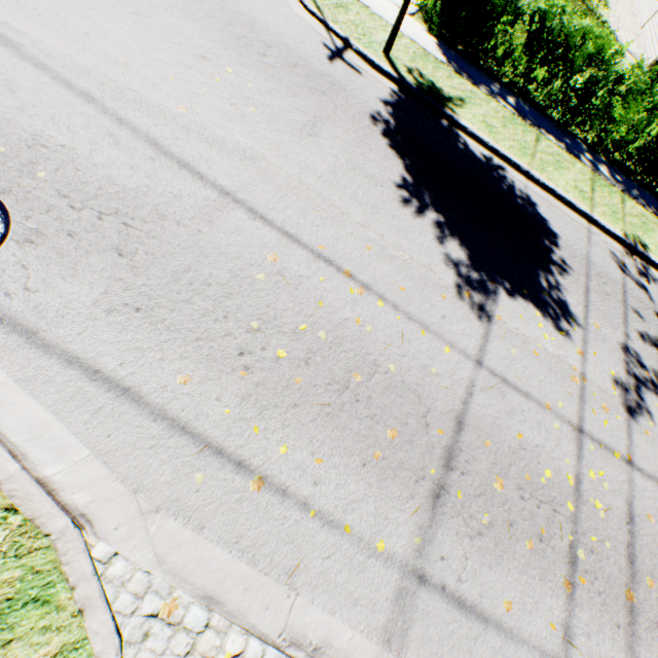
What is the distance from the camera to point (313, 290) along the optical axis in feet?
13.8

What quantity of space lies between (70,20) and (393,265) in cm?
593

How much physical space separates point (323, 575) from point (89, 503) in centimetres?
206

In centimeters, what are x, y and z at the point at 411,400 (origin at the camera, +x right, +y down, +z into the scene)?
(101, 87, 401)

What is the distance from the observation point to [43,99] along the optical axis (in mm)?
4090

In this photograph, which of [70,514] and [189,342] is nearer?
[70,514]

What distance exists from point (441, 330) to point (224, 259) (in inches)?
120

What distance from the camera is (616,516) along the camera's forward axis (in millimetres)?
4289

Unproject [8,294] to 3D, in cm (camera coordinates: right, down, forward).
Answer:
(-302, -32, 310)

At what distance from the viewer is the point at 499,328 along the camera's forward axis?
505cm

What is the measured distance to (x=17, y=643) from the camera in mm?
2172

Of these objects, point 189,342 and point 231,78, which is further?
point 231,78

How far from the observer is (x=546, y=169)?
770 cm

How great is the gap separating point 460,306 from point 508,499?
2586 mm

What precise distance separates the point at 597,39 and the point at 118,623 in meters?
12.9

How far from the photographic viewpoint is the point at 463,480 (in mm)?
3789

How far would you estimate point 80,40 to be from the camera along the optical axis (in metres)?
4.71

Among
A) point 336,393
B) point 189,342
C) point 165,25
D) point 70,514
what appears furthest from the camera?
point 165,25

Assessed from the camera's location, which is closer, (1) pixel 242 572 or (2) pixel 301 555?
(1) pixel 242 572

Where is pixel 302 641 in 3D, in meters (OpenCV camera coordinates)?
(-0.22, 2.57, 2.71)

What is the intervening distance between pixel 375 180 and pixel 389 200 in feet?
1.51

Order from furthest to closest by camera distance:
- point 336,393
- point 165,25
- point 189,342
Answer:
point 165,25 > point 336,393 > point 189,342

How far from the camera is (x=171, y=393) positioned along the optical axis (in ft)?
10.4
